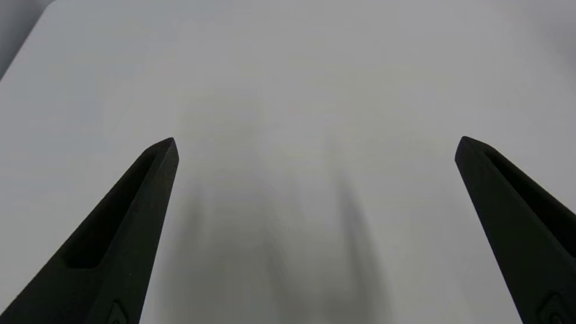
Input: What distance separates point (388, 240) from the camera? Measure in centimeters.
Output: 22.2 cm
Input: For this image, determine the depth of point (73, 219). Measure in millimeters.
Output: 256 mm
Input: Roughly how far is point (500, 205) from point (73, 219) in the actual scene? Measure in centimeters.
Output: 26.0 cm
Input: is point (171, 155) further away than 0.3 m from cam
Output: no
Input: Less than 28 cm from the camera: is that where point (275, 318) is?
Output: yes
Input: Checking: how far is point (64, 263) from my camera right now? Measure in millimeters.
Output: 73 mm
